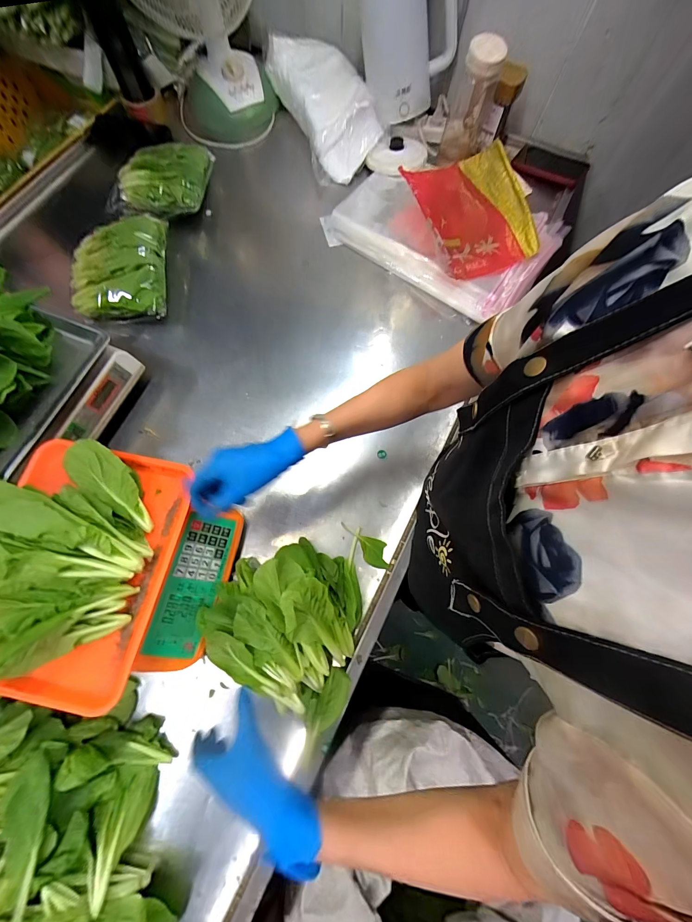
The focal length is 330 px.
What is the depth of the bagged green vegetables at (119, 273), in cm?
66.3
